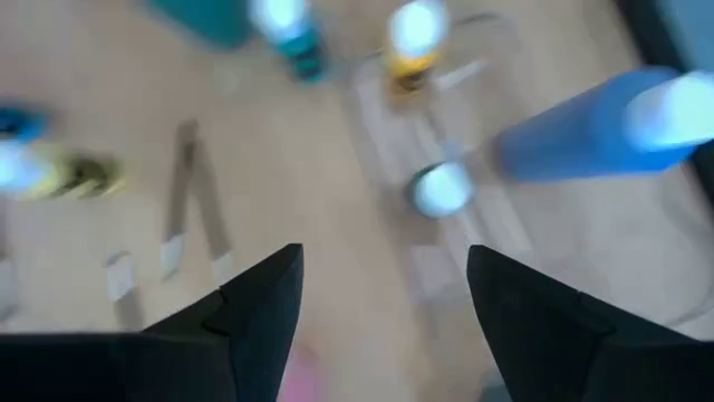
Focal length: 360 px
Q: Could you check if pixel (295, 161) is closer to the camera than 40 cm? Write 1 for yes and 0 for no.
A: 1
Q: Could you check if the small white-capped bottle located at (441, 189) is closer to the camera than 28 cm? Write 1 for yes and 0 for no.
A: 1
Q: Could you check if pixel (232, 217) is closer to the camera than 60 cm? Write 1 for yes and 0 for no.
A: 1
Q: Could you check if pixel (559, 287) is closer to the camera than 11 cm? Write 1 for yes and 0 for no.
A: 1
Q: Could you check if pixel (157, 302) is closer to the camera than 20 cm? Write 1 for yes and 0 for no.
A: 0
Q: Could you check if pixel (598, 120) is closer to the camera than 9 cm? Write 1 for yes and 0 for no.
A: 0
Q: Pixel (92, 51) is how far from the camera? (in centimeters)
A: I'd say 32.9 cm.
